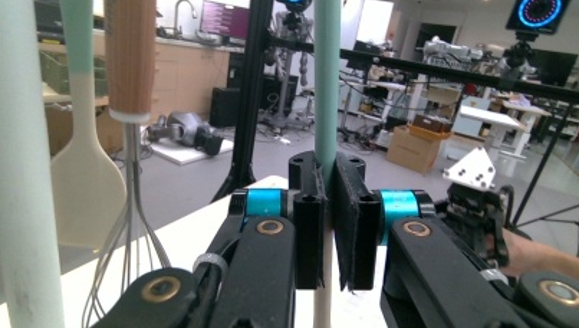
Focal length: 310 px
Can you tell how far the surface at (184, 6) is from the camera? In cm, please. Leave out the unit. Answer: 327.4
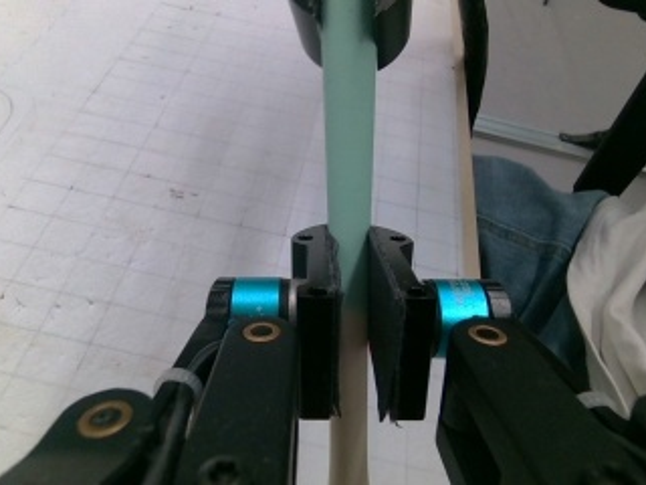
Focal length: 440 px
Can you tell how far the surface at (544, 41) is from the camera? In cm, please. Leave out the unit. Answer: 172.7
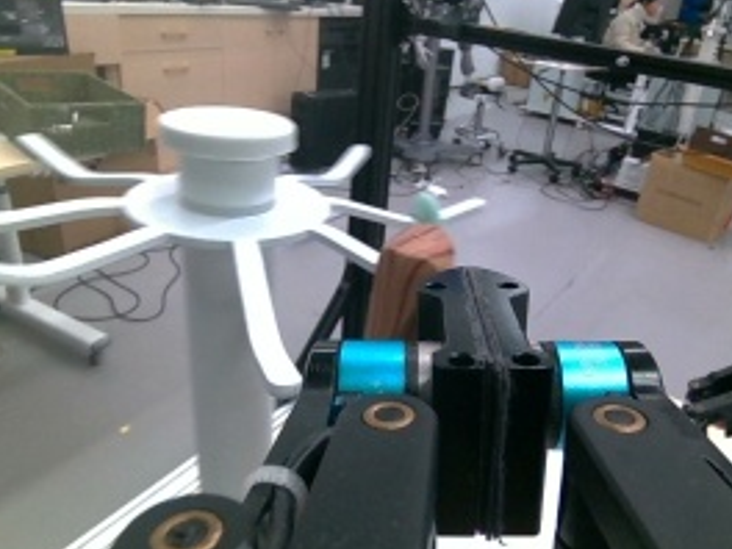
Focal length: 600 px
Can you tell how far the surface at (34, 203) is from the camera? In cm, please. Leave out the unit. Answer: 224.9
